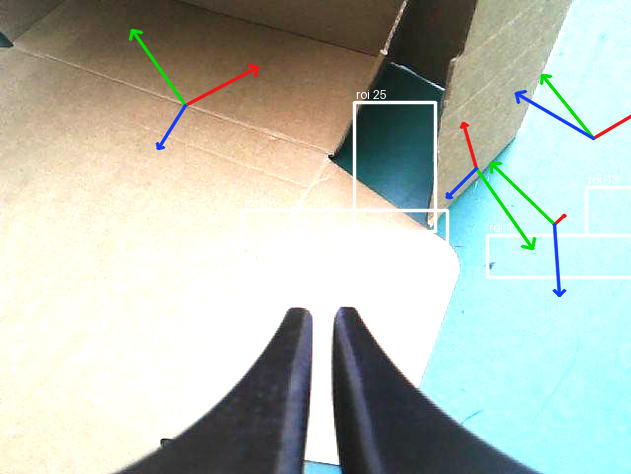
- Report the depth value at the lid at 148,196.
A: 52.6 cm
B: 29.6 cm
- B
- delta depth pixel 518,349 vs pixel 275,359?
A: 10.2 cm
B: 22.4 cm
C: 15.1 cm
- C
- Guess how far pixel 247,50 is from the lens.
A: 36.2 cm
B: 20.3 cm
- A
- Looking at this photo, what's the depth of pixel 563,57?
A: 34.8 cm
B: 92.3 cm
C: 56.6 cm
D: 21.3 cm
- A
